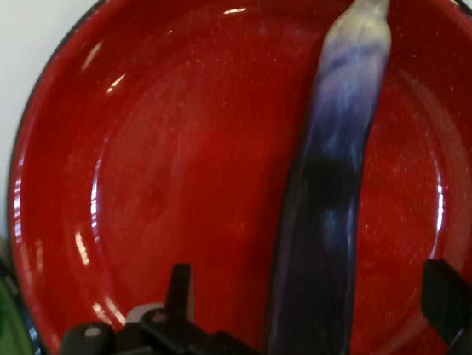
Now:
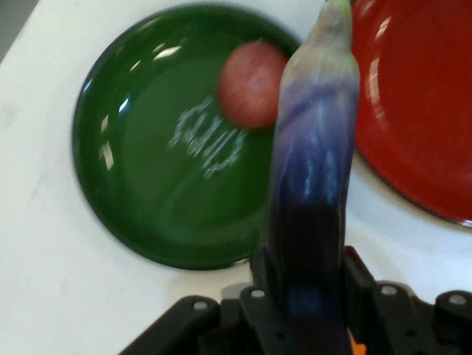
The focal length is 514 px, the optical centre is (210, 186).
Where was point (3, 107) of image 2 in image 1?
out of view
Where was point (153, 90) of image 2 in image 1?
out of view
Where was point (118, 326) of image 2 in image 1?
out of view
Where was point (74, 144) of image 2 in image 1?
out of view
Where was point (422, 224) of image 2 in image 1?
out of view
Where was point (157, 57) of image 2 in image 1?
out of view
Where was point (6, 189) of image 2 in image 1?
out of view
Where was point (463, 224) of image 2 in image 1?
out of view
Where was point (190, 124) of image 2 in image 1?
out of view
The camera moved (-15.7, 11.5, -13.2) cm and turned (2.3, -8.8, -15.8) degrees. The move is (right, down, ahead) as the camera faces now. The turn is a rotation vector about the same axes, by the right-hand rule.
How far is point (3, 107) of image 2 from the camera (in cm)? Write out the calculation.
In image 1: out of view, so can't triangulate
Depth by eye ~ 50.5 cm
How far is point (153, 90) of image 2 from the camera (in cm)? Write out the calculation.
In image 1: out of view, so can't triangulate
Depth by eye ~ 45.6 cm
